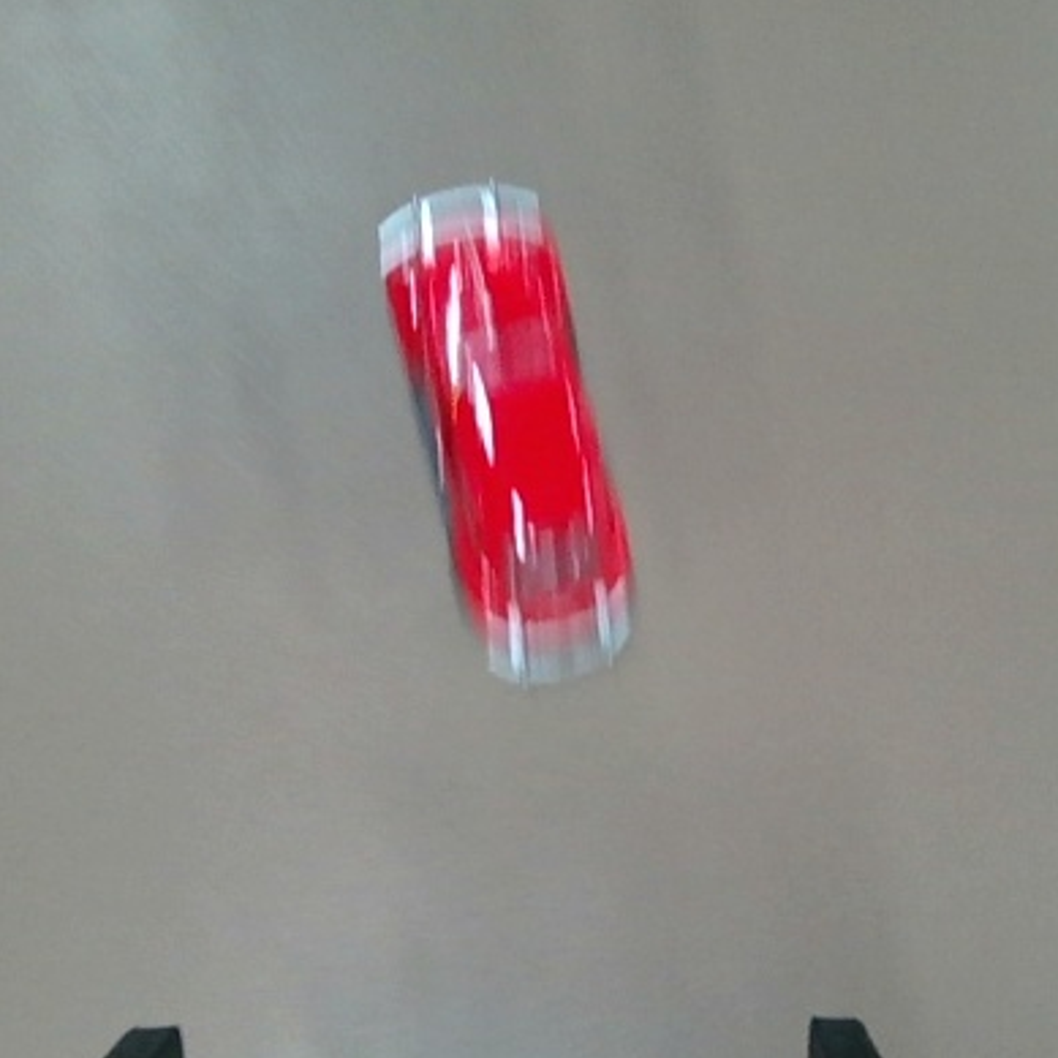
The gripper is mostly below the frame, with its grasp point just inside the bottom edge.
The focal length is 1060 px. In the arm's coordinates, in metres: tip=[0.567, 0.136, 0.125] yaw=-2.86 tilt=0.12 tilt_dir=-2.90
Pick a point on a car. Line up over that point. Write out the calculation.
Car: at (471, 273)
Spot straight below the gripper: (475, 828)
Gap right in the image ≈ 0.002 m
Gap up in the image ≈ 0.144 m
Image right, in the arm's axes = (cos(yaw), sin(yaw)) = (cos(-2.86), sin(-2.86)) = (-0.961, -0.278)
Image up, in the arm's axes = (-sin(yaw), cos(yaw)) = (0.278, -0.961)
Move = gap right × image right + gap up × image up = 0.002 × (-0.961, -0.278) + 0.144 × (0.278, -0.961) = (0.038, -0.139) m
Goal = tip + move = (0.567, 0.136) + (0.038, -0.139) = (0.605, -0.003) m
Distance to move = √(0.038² + (-0.139)²) = 0.144 m
Already lined up (within 0.02 m)? 0.144 ≥ 0.02, so no
